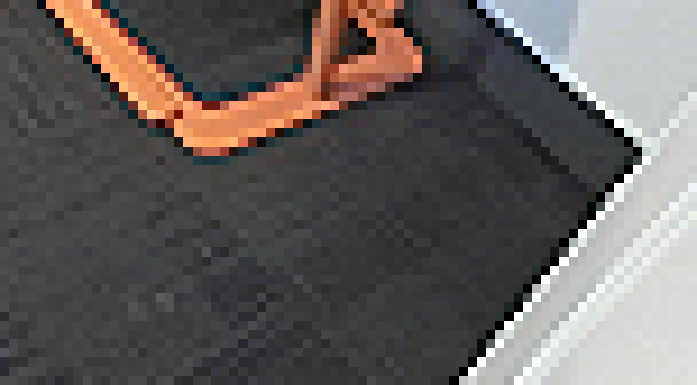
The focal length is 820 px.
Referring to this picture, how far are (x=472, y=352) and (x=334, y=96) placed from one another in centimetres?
41.2

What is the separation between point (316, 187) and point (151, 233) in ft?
0.724

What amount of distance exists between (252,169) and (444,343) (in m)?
0.318

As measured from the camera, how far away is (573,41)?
113.4 cm

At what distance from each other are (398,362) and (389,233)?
7.15 inches

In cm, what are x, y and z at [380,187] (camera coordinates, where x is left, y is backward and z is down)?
(-4.2, -106.8, -0.4)

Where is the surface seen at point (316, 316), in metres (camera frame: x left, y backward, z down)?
(0.035, -0.910, 0.139)

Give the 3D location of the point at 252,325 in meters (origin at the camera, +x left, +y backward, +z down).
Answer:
(0.104, -0.880, 0.144)

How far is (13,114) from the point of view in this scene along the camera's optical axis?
0.973 m

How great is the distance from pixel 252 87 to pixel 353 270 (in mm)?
305

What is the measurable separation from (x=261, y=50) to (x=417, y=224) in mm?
338

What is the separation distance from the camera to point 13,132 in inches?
37.67

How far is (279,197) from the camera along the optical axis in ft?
3.316

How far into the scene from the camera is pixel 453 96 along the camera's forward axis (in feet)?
4.033

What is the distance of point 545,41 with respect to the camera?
1.168 meters

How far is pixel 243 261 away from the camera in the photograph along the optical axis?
932 millimetres

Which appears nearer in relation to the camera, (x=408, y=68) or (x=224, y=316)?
(x=224, y=316)

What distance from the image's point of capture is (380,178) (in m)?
1.078

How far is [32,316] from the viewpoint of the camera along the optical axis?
0.811 meters
